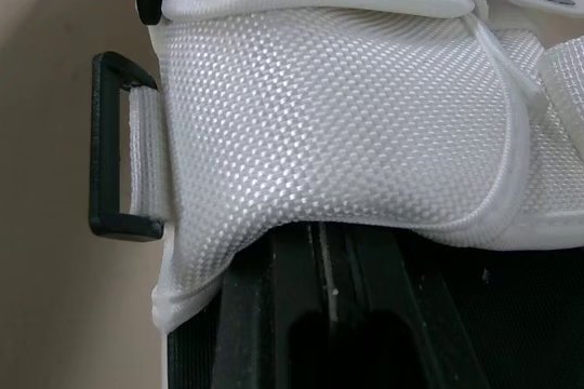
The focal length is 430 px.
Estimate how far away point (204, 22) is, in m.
0.072
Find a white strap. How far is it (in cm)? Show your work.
Location: (149, 174)
Edges: (150, 89), (150, 217)
Size in pixels = 217 - 89 = 128 px
True size: about 2.4 cm
Depth = focal length * true size / size in pixels = 430 * 2.4 / 128 = 8.1 cm
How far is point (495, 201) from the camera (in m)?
0.064
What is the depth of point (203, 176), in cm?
6.7
